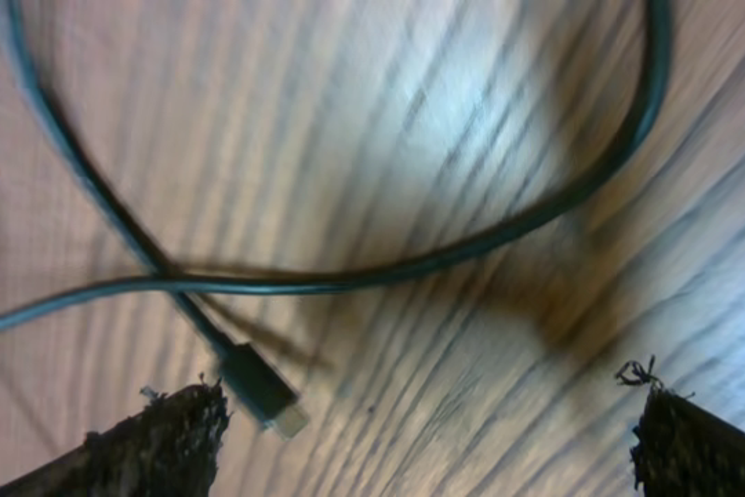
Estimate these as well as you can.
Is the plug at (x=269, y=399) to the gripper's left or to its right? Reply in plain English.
Aligning the TCP with the plug at (x=269, y=399) requires a shift to the left.
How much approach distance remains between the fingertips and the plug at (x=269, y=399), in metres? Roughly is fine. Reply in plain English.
Along the tool axis, the plug at (x=269, y=399) sits beyond the tool tip by 0.02m.
